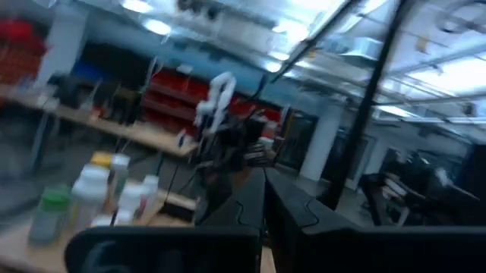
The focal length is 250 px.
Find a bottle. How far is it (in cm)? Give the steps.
Location: (48, 224)
Edges: (41, 244), (58, 190)
Size in the image = sqrt((58 - 41)^2 + (244 - 190)^2) = 57 px
Actual size: about 10.0 cm
Distance from the camera = focal length * actual size / size in the image = 250 * 10.0 / 57 = 43.9 cm
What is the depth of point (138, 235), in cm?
3.4
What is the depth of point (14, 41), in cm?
347.6
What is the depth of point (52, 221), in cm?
44.0
